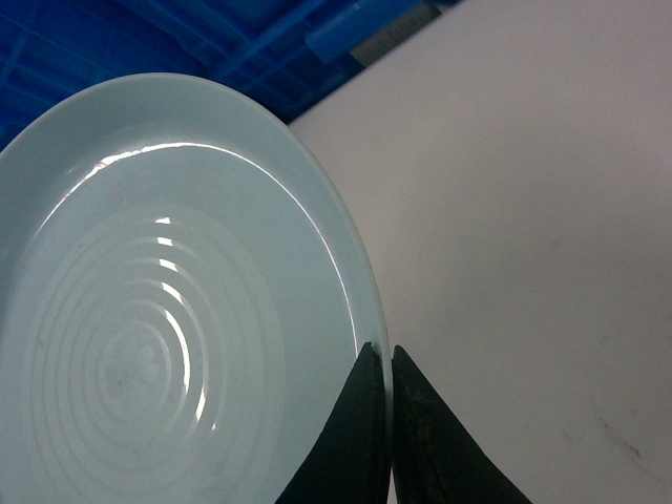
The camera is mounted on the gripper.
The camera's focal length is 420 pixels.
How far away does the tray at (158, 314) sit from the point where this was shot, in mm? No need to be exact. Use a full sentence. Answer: The distance between the lens and the tray at (158, 314) is 134 mm.
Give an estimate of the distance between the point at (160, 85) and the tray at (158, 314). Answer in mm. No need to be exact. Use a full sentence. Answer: The point at (160, 85) and the tray at (158, 314) sit about 70 mm from each other.
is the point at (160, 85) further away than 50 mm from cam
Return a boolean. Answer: True
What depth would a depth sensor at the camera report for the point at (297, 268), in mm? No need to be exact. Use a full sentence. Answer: From the viewpoint of this photo, the point at (297, 268) is 119 mm away.
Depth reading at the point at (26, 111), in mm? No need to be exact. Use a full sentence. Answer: The distance from the camera to the point at (26, 111) is 343 mm.
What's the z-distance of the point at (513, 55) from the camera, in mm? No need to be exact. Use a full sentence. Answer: Relative to the camera, the point at (513, 55) sits at a depth of 260 mm.
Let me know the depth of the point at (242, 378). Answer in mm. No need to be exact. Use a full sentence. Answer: From where the picture was taken, the point at (242, 378) is about 121 mm away.
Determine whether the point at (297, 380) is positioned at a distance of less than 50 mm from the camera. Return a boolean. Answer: False
